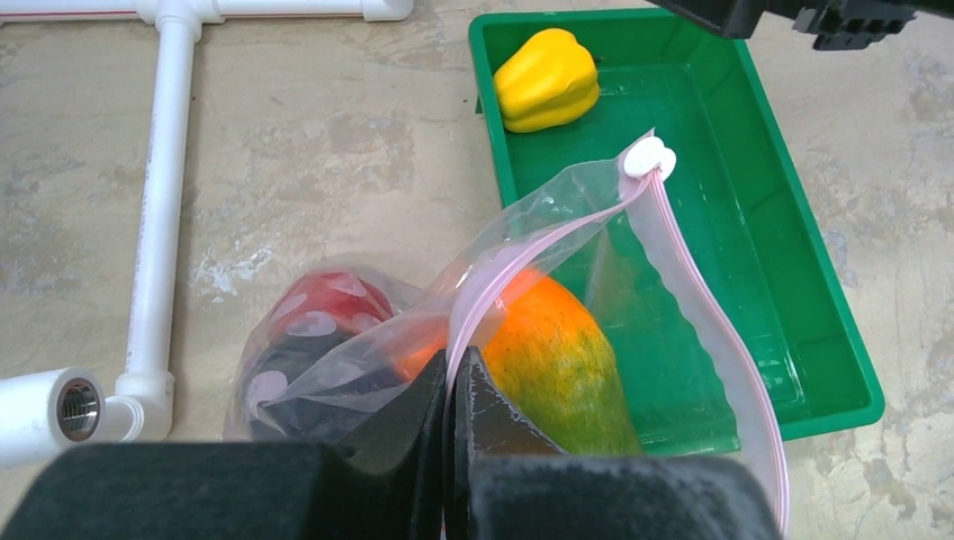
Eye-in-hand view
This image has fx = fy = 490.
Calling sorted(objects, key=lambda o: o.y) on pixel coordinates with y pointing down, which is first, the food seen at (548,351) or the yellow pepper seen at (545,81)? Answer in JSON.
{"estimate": "the yellow pepper"}

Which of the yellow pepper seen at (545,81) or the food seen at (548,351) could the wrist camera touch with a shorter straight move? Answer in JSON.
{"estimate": "the food"}

